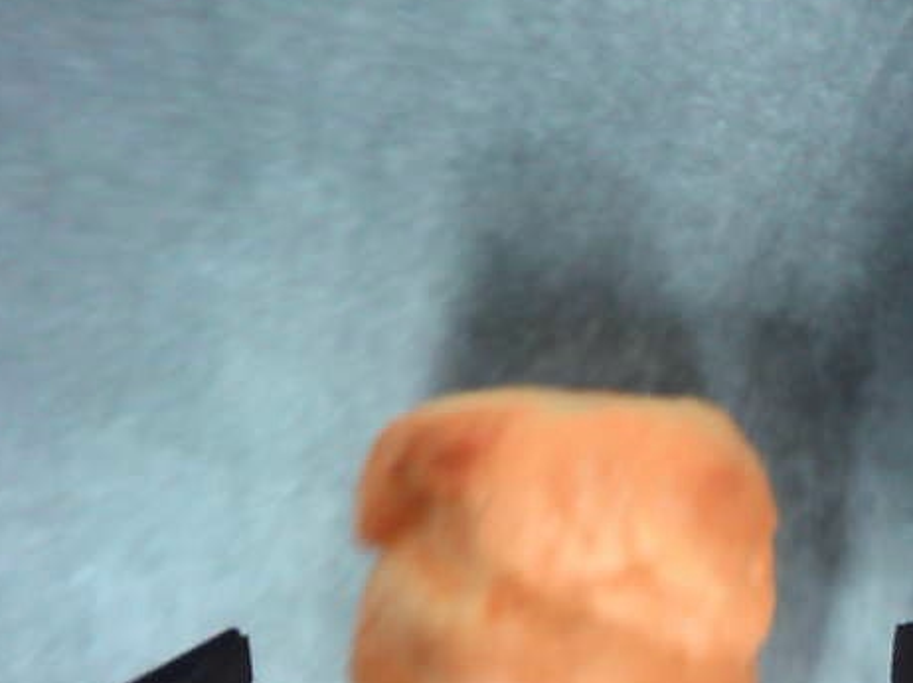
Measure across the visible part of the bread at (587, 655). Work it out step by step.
Physical size: about 5.1 cm
Opposite edges: (353, 649), (758, 661)
Size in the image = sqrt((758 - 353)^2 + (661 - 649)^2) = 405 px
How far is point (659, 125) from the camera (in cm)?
13.4
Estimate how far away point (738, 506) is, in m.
0.10
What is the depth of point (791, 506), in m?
0.14
